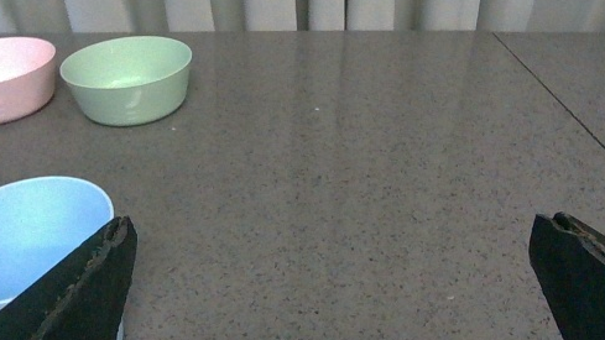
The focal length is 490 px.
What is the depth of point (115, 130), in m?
0.434
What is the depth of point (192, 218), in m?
0.336
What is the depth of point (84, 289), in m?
0.078
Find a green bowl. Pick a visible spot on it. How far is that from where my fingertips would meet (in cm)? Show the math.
Where the fingertips would meet: at (319, 226), depth ≈ 10.0 cm
Green bowl: at (135, 90), depth ≈ 41.2 cm
Forward = object depth − fingertip depth = 41.2 − 10.0 = 31.2 cm
Right of the fingertips ≈ -12.9 cm
Down from the fingertips ≈ -4.4 cm
Distance = √(forward² + right² + down²) = √(31.2² + (-12.9)² + (-4.4)²) = 34.0 cm
